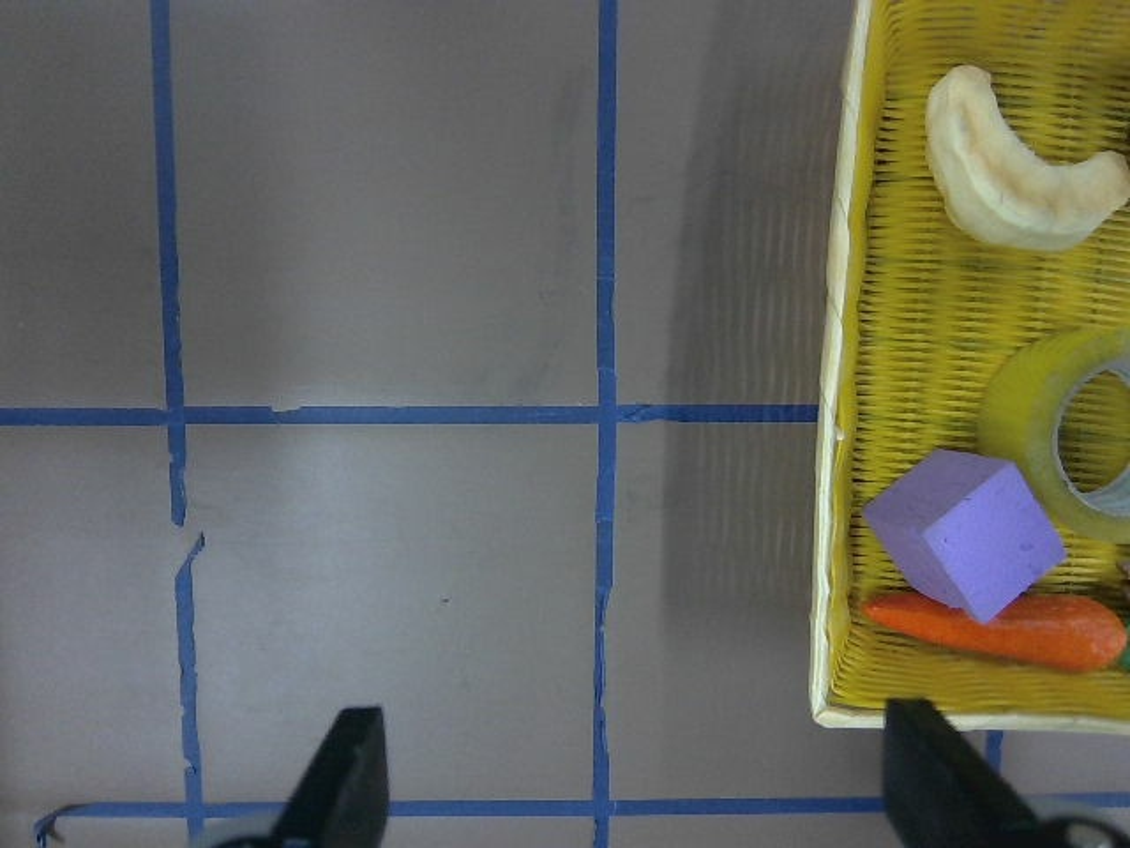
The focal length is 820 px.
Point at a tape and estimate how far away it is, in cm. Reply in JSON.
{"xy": [1030, 396], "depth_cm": 42.3}
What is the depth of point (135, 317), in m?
0.46
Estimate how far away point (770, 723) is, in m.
0.49
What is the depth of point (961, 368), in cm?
46.4
